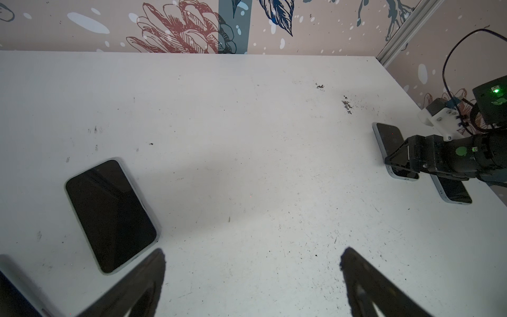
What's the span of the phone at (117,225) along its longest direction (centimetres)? roughly 14.7cm
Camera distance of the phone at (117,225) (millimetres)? roughly 249mm
